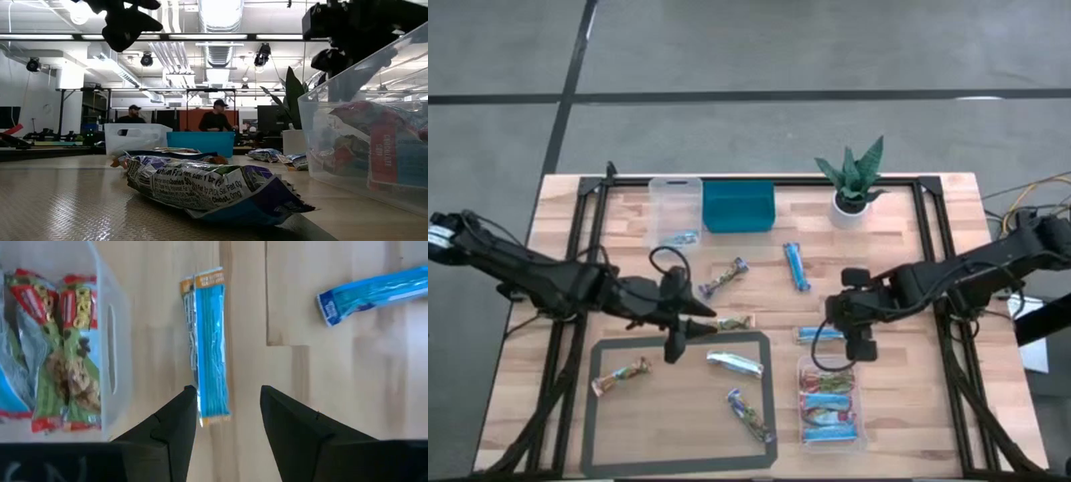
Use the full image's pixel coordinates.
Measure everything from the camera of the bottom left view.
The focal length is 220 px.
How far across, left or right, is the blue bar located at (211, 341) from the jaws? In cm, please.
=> Left 1.2 centimeters.
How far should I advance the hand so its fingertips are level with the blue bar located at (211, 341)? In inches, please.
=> 3.3 inches.
